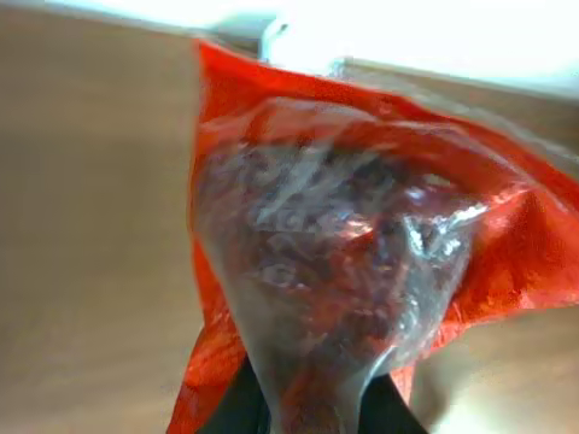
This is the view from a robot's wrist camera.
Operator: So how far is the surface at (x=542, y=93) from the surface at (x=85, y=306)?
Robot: 86.8 centimeters
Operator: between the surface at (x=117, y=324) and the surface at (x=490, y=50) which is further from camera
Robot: The surface at (x=490, y=50)
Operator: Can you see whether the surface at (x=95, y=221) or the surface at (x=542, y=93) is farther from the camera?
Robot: The surface at (x=542, y=93)
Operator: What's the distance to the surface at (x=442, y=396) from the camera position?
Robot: 53.4 centimeters
